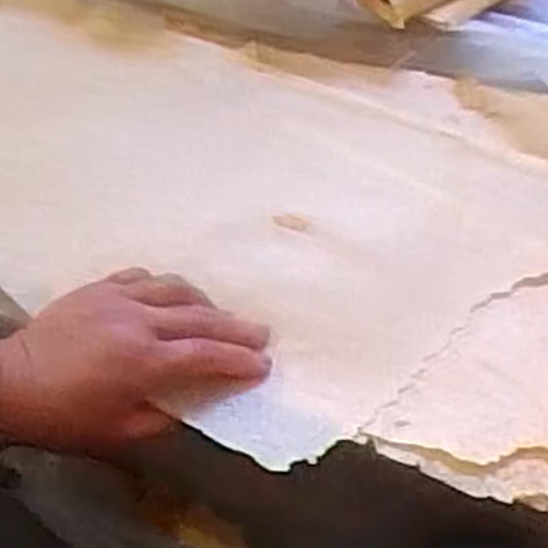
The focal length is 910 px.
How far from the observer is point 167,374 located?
0.511 meters

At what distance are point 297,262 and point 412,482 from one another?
0.565 ft

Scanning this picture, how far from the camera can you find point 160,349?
511 millimetres

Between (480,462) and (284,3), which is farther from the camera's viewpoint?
(284,3)

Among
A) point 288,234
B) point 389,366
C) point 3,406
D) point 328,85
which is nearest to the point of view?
point 3,406

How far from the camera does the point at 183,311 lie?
528 millimetres

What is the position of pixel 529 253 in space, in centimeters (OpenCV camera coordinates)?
(17.3, -1.3, 61.5)

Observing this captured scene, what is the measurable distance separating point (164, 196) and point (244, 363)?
15.3cm

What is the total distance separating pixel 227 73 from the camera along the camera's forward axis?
724 mm

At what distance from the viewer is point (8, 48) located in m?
0.749

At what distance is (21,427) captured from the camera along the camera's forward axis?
507 mm

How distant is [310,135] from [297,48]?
9.8 cm

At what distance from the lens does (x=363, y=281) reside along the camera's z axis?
1.978 feet

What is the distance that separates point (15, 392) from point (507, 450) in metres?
0.275

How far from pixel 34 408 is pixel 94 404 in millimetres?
32

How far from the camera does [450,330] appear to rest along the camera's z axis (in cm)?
57.2

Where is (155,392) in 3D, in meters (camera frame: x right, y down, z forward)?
(-0.066, 0.067, 0.510)

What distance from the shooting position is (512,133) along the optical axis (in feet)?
2.293

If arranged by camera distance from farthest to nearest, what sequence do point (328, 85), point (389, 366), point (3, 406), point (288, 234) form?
point (328, 85)
point (288, 234)
point (389, 366)
point (3, 406)

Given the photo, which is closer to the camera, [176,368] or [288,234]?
[176,368]

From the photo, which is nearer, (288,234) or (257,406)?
(257,406)

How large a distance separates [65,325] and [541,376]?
0.929ft

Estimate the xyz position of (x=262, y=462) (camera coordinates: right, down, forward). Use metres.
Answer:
(-0.006, 0.102, 0.488)
